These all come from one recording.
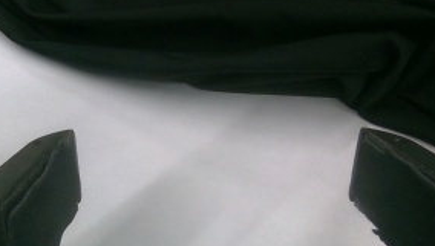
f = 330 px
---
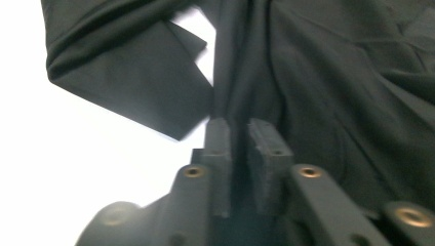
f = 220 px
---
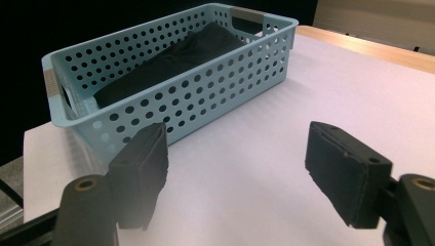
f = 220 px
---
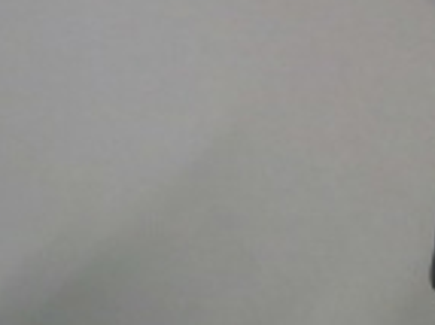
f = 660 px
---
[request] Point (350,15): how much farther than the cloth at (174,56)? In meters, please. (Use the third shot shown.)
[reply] ~0.837 metres.
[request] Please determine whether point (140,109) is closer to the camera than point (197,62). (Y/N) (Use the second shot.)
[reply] Y.
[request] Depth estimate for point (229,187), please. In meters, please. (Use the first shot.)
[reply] ~0.152 metres.
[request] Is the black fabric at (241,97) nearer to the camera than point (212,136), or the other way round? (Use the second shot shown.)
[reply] Point (212,136).
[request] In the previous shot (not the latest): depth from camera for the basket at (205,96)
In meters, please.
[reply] ~0.252 metres.
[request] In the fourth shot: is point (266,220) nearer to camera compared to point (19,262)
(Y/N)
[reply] N.
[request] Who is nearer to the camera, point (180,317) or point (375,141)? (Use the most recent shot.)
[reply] Point (180,317).
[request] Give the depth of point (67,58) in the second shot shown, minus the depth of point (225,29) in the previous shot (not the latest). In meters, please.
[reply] -0.268 metres.
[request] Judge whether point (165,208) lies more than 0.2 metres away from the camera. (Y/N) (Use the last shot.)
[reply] N.
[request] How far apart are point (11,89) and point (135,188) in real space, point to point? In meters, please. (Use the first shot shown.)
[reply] ~0.079 metres.
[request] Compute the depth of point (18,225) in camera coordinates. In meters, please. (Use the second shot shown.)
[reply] ~0.111 metres.
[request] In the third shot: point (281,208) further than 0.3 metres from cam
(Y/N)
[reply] N.
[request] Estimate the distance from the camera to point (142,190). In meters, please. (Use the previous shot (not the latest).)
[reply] ~0.066 metres.
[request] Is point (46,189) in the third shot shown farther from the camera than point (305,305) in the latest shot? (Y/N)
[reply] Y.
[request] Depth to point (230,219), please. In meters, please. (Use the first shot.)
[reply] ~0.144 metres.
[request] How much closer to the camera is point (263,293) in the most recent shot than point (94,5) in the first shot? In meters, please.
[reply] 0.028 metres.
